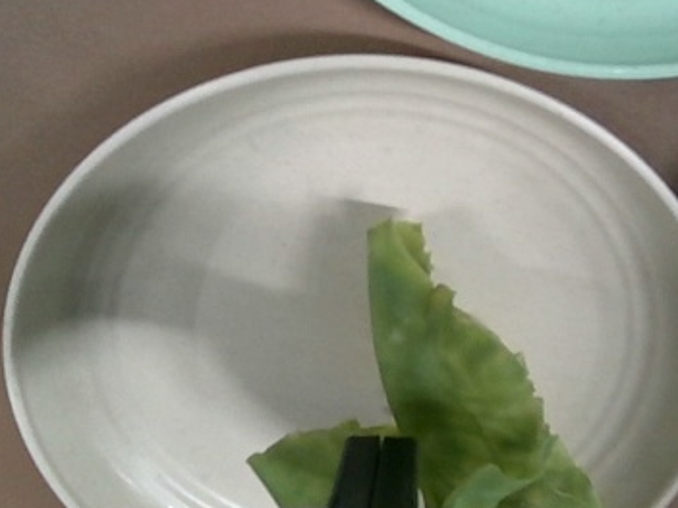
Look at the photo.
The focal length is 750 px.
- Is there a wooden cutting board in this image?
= Nope.
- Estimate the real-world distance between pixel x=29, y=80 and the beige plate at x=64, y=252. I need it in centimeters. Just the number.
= 4
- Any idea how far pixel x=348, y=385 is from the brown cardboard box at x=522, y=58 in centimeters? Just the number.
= Not visible.
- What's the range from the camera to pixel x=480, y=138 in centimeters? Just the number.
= 19
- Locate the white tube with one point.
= No white tube visible.
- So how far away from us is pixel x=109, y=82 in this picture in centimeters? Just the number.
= 19
